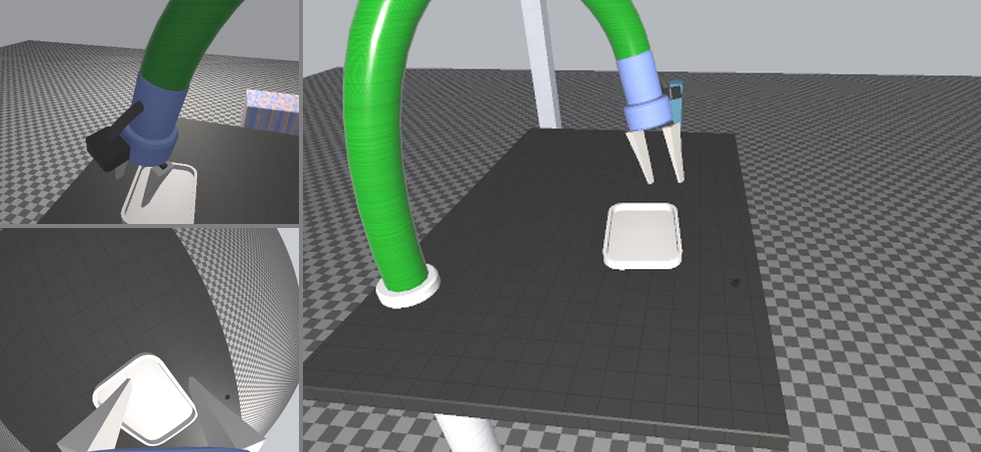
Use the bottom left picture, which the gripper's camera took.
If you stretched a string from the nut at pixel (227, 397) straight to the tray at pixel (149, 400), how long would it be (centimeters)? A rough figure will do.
21
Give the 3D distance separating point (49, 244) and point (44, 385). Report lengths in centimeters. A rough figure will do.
26
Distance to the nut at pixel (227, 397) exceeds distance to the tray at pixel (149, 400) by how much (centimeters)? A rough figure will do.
5
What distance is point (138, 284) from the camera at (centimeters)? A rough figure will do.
20
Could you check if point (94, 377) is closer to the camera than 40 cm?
yes
